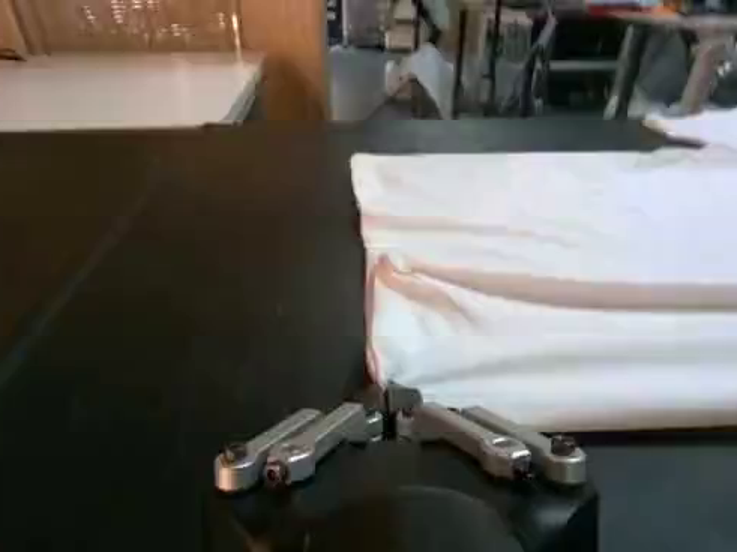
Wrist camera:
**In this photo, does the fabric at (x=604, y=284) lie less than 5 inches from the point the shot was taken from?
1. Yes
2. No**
2

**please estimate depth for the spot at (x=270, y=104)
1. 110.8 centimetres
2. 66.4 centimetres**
1

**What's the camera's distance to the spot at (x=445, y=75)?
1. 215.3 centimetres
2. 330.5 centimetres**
2

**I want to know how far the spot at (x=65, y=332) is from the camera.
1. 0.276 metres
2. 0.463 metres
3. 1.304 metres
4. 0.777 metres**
1

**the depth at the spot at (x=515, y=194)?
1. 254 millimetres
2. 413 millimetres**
2

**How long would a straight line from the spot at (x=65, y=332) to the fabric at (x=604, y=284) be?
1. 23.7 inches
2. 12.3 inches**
2

